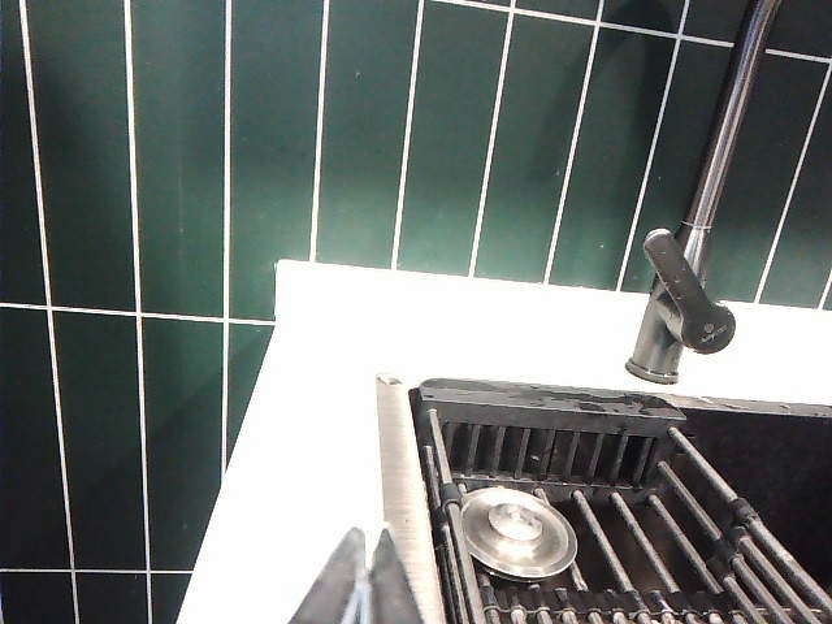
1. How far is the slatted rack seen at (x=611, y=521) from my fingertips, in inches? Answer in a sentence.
The fingertips are 16.6 inches from the slatted rack seen at (x=611, y=521).
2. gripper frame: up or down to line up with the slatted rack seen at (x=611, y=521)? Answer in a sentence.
To aim directly at the slatted rack seen at (x=611, y=521), the end effector must shift, in its own frame, down.
